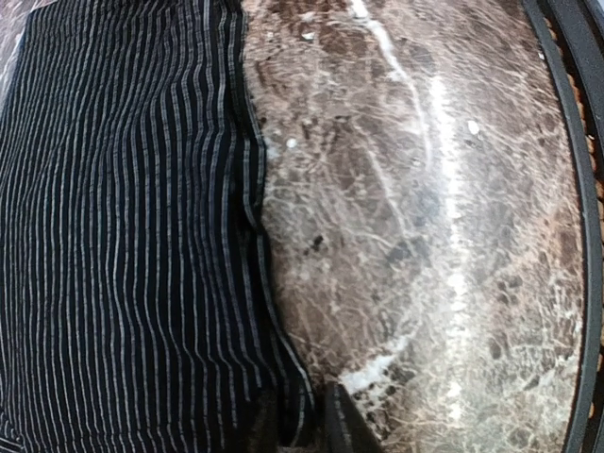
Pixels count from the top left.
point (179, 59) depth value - 4.6in.
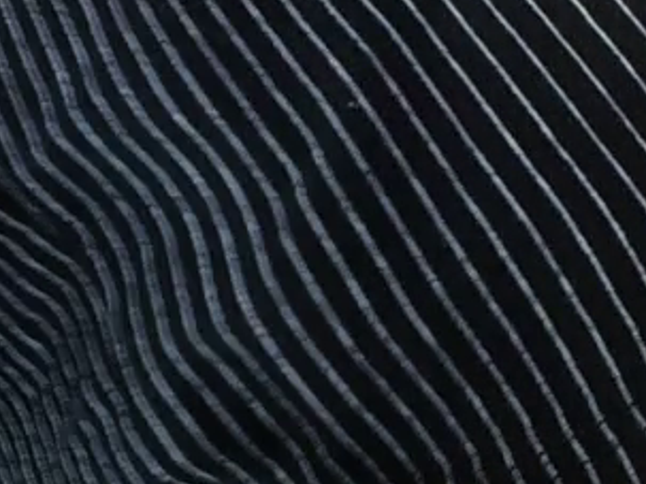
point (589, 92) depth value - 3.8in.
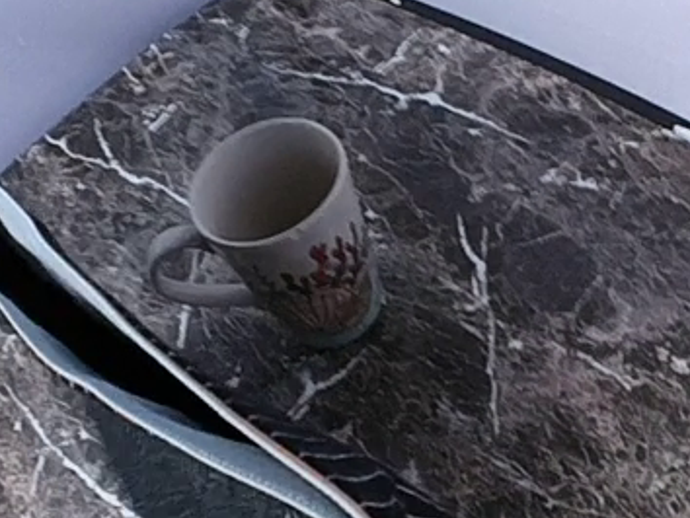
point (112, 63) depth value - 30.5in.
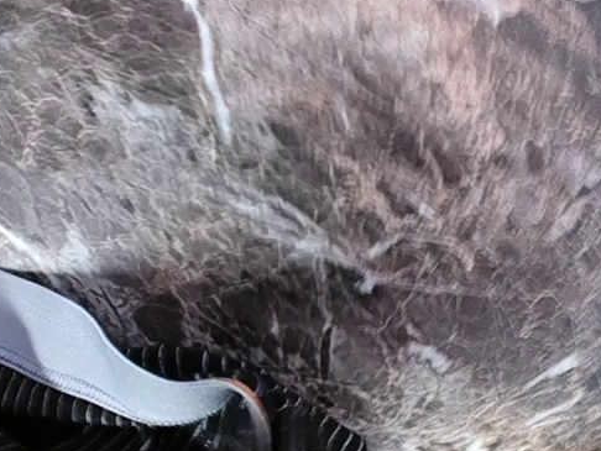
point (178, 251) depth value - 4.5in.
